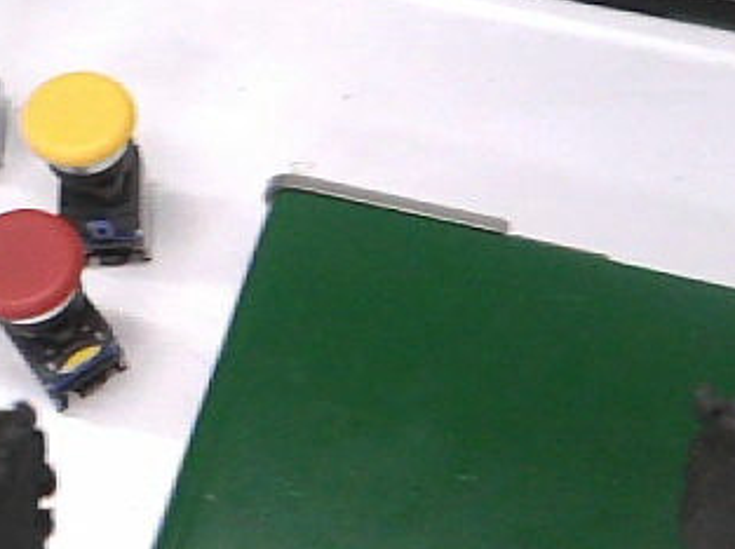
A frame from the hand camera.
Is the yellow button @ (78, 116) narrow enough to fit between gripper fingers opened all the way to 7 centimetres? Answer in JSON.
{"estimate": true}
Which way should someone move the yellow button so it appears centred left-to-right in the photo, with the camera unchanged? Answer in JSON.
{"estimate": "right"}
